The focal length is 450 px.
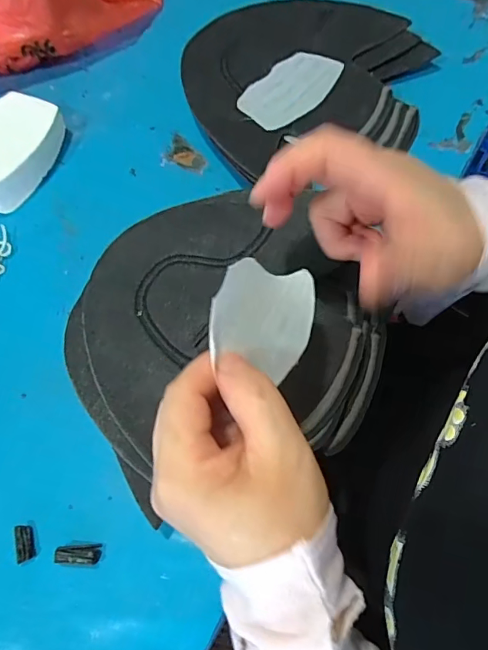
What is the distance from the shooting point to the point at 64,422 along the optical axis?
337 mm

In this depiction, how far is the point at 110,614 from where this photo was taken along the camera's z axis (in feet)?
0.92

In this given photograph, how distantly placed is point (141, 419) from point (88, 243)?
0.18 m

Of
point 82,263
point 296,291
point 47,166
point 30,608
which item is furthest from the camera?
point 47,166

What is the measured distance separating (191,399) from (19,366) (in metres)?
0.22

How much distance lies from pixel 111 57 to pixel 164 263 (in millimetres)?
260

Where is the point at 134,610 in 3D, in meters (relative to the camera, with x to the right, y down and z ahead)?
(-0.072, 0.191, 0.279)

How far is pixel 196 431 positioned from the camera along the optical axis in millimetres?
187

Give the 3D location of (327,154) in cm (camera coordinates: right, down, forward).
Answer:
(4.1, -7.6, 22.8)

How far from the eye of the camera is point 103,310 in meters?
0.32

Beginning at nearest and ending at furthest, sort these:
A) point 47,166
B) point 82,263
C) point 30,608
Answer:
point 30,608 < point 82,263 < point 47,166

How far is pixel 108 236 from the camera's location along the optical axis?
402mm

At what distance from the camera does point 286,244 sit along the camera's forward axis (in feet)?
1.05

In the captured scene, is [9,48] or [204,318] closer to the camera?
[204,318]

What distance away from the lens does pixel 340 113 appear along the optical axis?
420 mm

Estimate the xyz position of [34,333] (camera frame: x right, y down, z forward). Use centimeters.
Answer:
(-15.9, 1.3, 36.9)

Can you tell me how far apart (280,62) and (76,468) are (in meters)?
0.38

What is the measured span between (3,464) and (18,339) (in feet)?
0.31

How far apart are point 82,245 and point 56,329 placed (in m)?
0.07

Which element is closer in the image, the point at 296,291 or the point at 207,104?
the point at 296,291

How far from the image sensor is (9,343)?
36.5 centimetres

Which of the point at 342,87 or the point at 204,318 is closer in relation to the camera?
the point at 204,318

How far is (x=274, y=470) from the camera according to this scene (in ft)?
0.58
